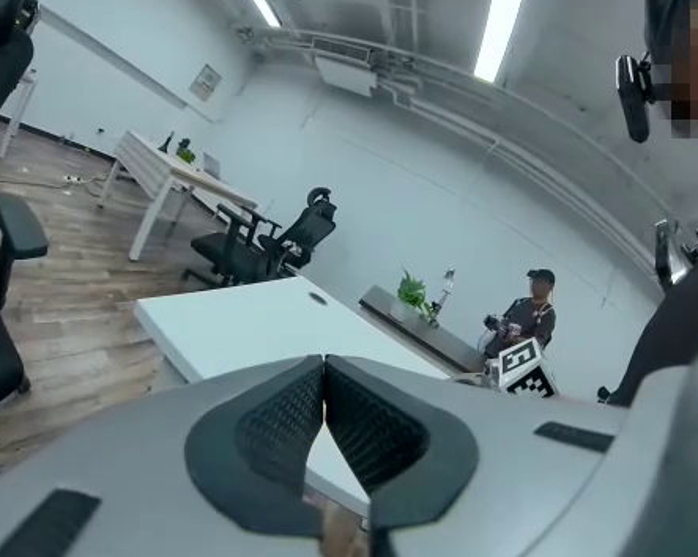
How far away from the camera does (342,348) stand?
1.755ft

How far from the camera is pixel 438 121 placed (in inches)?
97.65

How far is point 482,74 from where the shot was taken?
61.34 inches

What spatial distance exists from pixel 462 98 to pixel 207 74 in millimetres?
4240

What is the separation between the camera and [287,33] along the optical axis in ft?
8.155

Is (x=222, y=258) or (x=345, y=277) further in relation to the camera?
(x=345, y=277)

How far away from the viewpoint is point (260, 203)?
3427 mm

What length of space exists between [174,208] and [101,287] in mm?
2194

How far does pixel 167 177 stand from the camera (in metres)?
1.185

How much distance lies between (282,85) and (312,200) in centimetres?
362.7

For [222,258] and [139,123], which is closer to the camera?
[222,258]

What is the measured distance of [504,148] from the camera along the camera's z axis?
92.43 inches

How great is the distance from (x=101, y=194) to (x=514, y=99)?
4.619 metres

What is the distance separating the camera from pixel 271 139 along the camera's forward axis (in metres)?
3.364

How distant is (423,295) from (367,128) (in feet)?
9.801

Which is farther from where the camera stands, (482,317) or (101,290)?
(482,317)

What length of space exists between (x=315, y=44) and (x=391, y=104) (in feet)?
4.673

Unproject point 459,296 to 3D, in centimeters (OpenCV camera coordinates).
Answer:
(139.6, 25.6, 297.4)

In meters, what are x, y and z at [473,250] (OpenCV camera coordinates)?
(1.597, -0.310, 2.915)

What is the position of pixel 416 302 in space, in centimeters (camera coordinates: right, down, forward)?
(32.5, 12.1, 115.4)

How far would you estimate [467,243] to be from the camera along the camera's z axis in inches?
115.27
